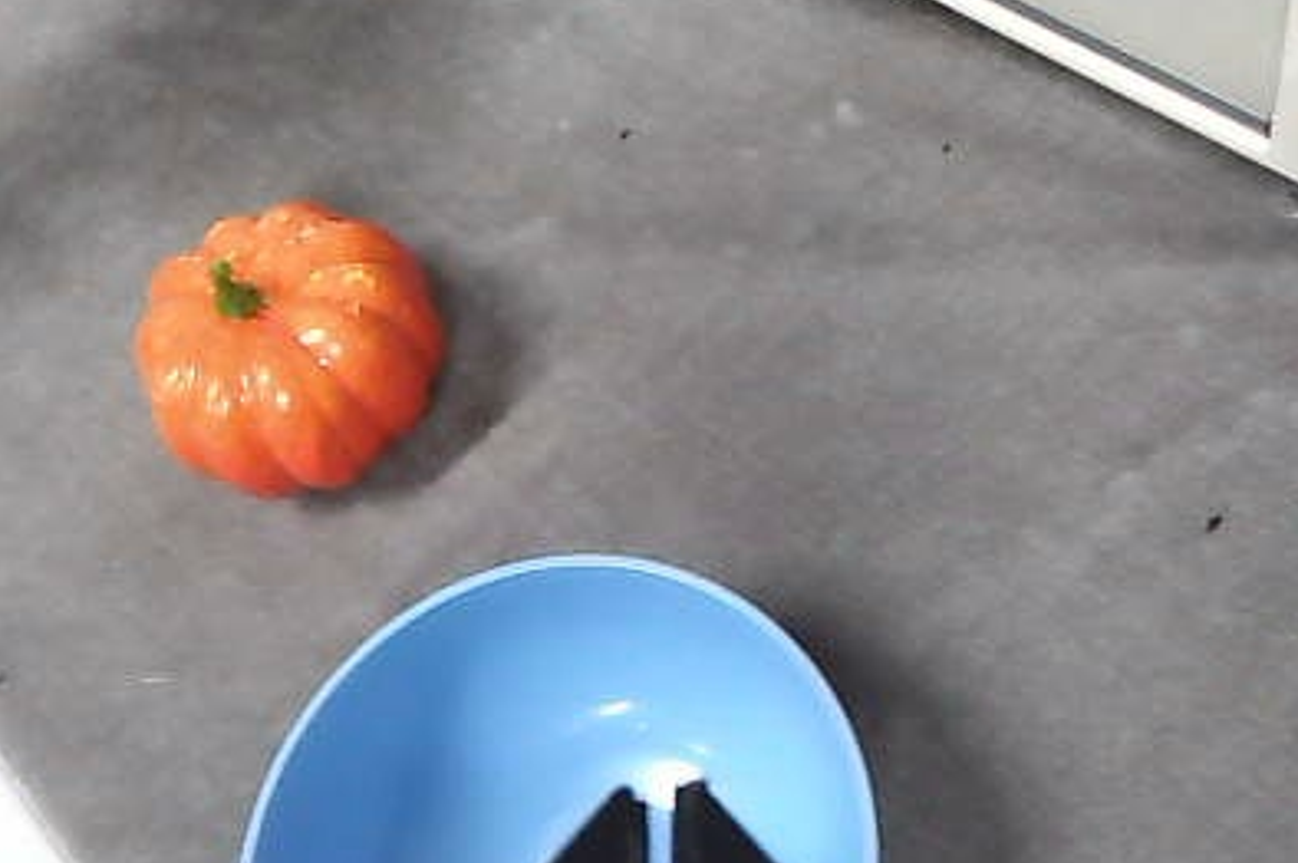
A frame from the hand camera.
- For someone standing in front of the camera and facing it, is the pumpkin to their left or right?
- right
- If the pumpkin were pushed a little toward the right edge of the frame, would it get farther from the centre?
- no
